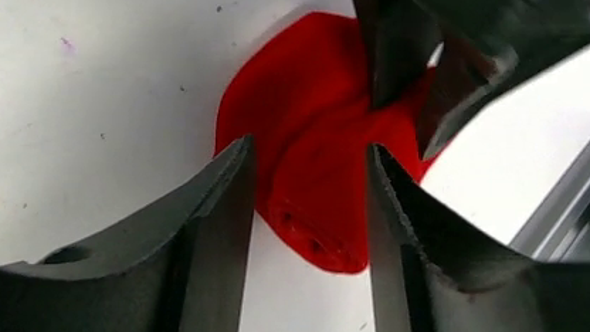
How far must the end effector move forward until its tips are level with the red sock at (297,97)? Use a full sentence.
The approach-axis offset between the TCP and the red sock at (297,97) is 4 cm.
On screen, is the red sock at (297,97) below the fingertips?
No.
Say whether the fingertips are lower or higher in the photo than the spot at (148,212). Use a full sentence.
The fingertips are higher in the photo.
